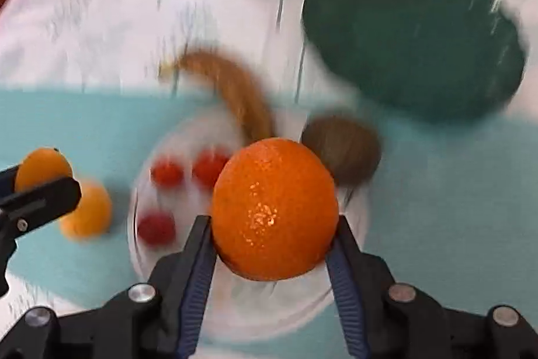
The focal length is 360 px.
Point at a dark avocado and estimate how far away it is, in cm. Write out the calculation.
Pixel: (342, 152)
Endpoints: (321, 114), (372, 177)
Span in pixels = √((372 - 321)² + (177 - 114)²) = 81 px
Real span ≈ 5.9 cm
Distance from the camera = focal length × real span / span in pixels = 360 × 5.9 / 81 = 26.2 cm
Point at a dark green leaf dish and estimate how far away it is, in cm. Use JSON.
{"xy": [415, 42], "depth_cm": 33.6}
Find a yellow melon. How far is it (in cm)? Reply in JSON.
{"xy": [89, 210], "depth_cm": 26.5}
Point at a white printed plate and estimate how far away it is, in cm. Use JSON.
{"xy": [269, 314], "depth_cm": 24.9}
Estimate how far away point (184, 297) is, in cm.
7.9
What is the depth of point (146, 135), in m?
0.338
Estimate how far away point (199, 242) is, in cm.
10.3
